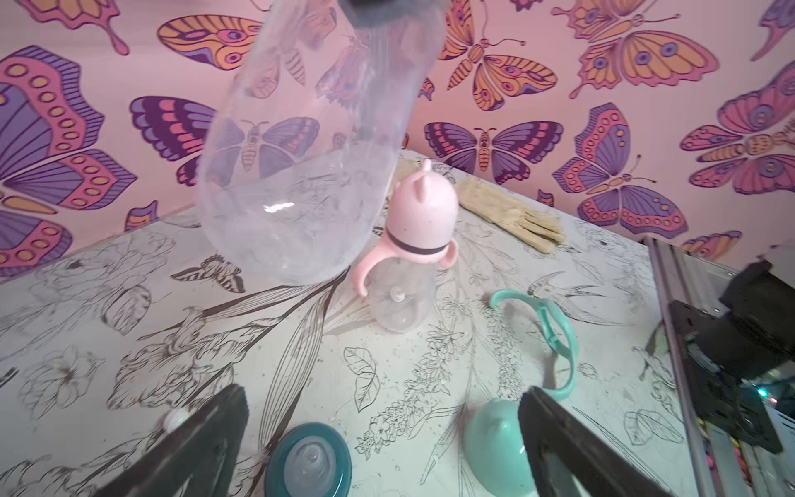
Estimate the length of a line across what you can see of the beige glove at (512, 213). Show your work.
Real size ≈ 24.6 cm
Edges: (458, 182), (562, 242)
Apparent size = √((562 − 458)² + (242 − 182)²) = 120 px
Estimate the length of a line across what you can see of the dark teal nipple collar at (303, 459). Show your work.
Real size ≈ 6.4 cm
Edges: (269, 459), (351, 459)
Apparent size = 351 − 269 = 82 px
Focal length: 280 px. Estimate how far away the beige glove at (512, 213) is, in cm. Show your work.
Distance from the camera = focal length × real size ÷ apparent size = 280 × 24.6 ÷ 120 = 57.4 cm
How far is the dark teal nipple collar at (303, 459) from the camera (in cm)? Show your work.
Distance from the camera = focal length × real size ÷ apparent size = 280 × 6.4 ÷ 82 = 21.9 cm
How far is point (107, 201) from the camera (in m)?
0.396
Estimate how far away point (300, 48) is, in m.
0.089
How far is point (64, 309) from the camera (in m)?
0.305
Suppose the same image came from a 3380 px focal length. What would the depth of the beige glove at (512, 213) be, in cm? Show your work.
Distance from the camera = focal length × real size ÷ apparent size = 3380 × 24.6 ÷ 120 = 692.9 cm
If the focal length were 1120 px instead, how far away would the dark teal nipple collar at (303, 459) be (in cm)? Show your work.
Distance from the camera = focal length × real size ÷ apparent size = 1120 × 6.4 ÷ 82 = 87.4 cm
